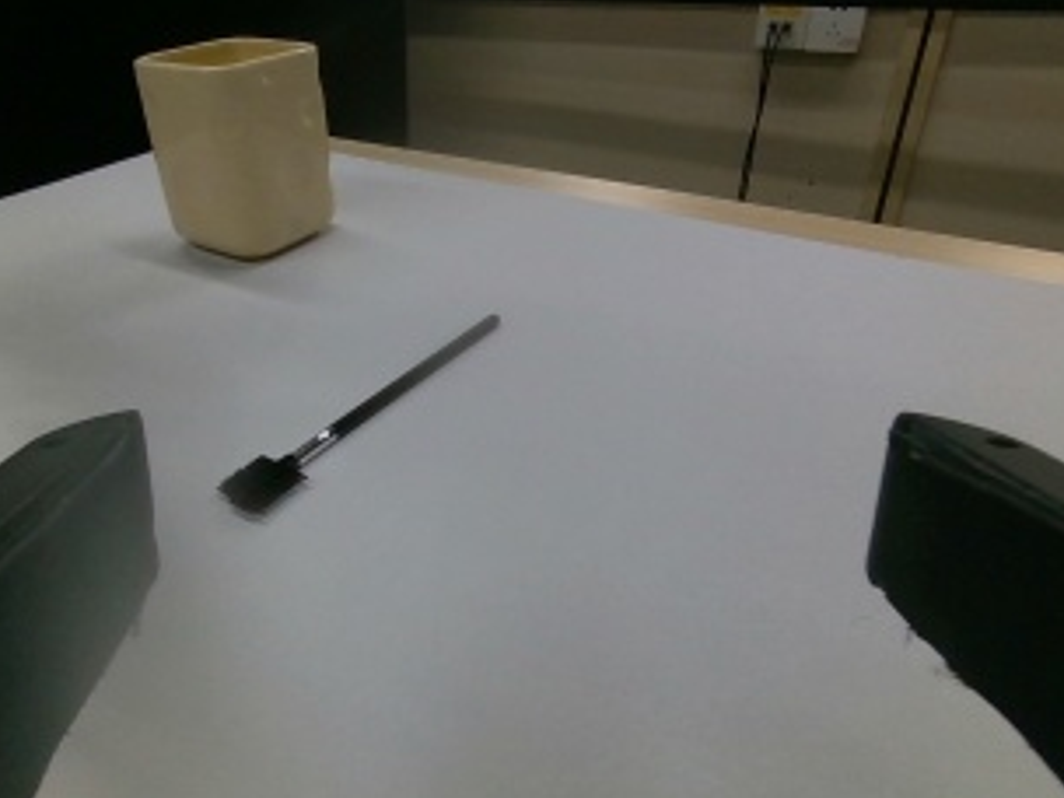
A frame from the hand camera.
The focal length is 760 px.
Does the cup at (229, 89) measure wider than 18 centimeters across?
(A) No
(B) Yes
A
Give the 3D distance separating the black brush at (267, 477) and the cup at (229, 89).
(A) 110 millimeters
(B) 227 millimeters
B
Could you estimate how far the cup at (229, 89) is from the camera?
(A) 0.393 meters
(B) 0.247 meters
A
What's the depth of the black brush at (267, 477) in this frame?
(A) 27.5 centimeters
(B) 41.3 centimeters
A
